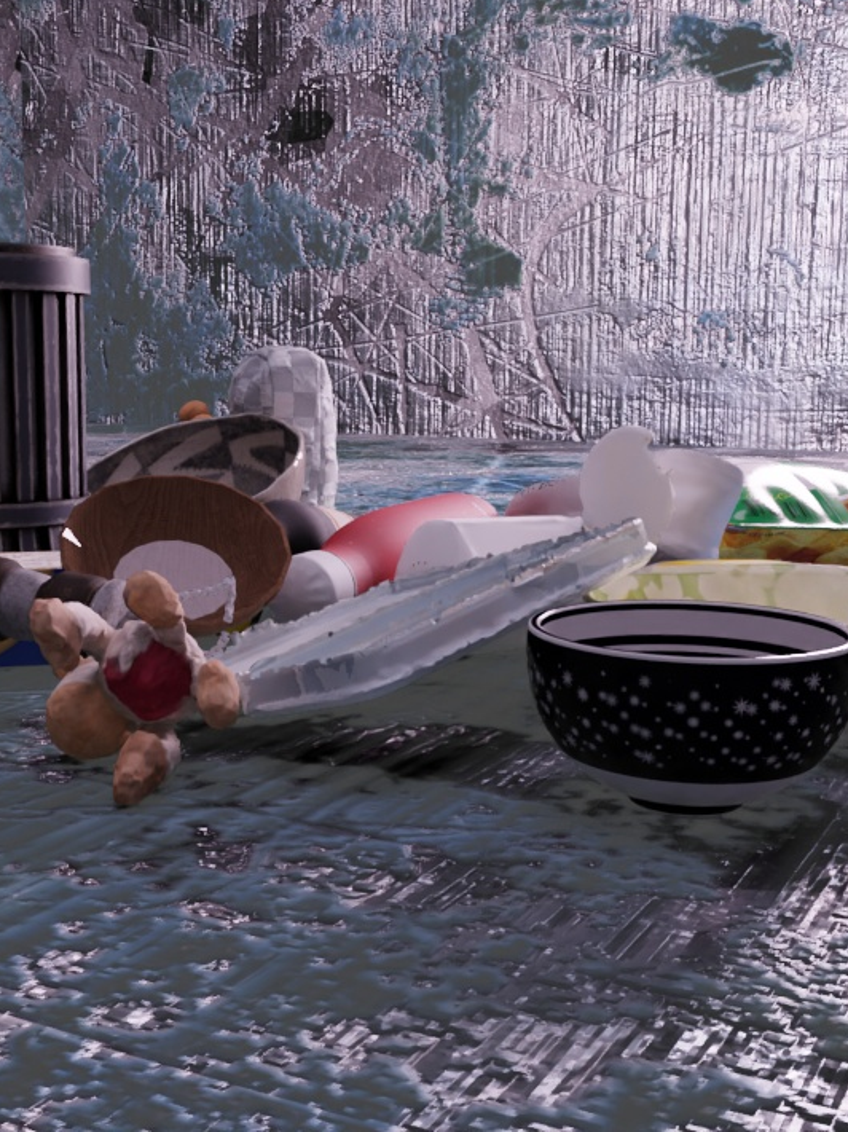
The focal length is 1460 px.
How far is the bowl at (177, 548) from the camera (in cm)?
75.0
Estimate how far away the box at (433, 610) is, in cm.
66.6
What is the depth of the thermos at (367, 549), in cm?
88.9
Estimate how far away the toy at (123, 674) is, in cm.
57.9
